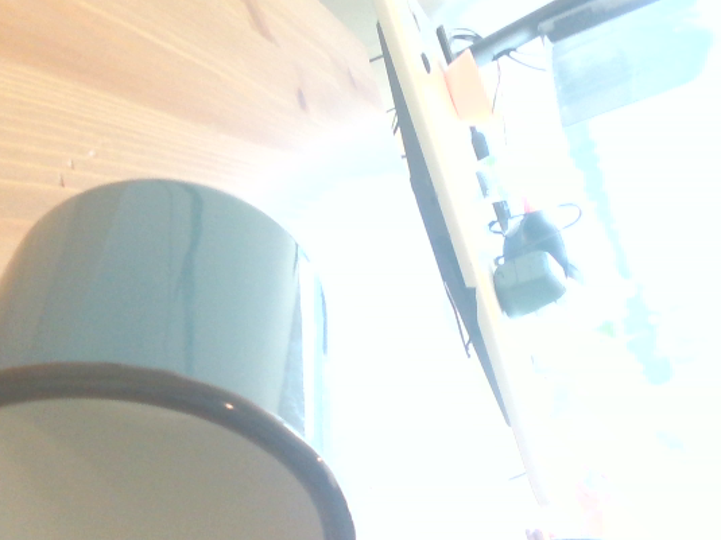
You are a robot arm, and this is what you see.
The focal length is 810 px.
- How much more remote from the camera is point (392, 94) than point (452, 476)?
A) 389 mm
B) 721 mm
- A) 389 mm
- Which is nearer in depth, point (117, 199) or point (442, 39)?
A) point (117, 199)
B) point (442, 39)
- A) point (117, 199)
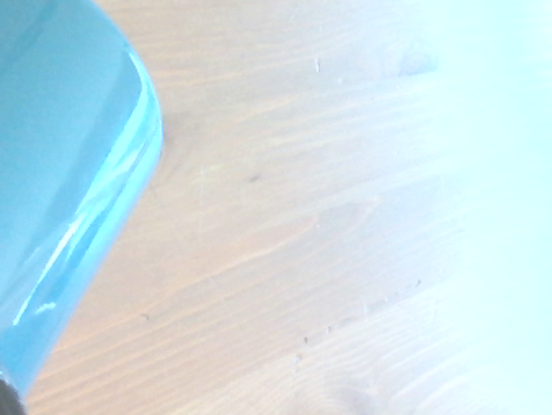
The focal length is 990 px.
- How much more remote from the camera is point (520, 164) than point (61, 23)?
A) 208 mm
B) 328 mm
- B) 328 mm
- Which is nearer in depth, point (190, 301) or point (369, 237)?
A) point (369, 237)
B) point (190, 301)
- B) point (190, 301)
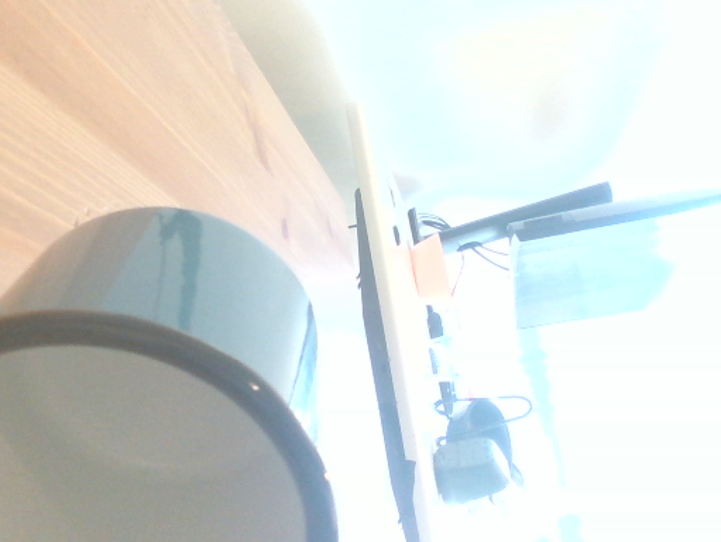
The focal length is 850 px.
- How much more remote from the camera is point (545, 318) than point (44, 136)?
A) 378 mm
B) 1772 mm
C) 1058 mm
D) 632 mm
- B) 1772 mm
- Which is nearer in depth, point (322, 137) or point (254, 131)?
A) point (322, 137)
B) point (254, 131)
- B) point (254, 131)
